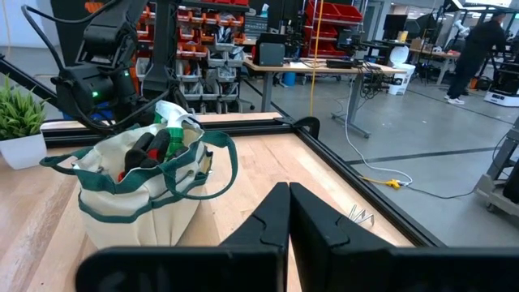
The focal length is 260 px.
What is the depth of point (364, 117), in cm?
371.6
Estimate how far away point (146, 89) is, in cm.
61.8
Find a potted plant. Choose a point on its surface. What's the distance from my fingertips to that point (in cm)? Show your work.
Where the fingertips would meet: pixel (286, 192), depth ≈ 10.9 cm
Potted plant: pixel (22, 113), depth ≈ 48.4 cm
Ahead = object depth - fingertip depth = 48.4 - 10.9 = 37.5 cm
Right of the fingertips ≈ -45.7 cm
Down from the fingertips ≈ -8.3 cm
Total distance = √(ahead² + right² + down²) = √(37.5² + (-45.7)² + (-8.3)²) = 59.7 cm
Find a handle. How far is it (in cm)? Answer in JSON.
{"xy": [49, 161], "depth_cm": 30.4}
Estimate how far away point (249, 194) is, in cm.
51.2
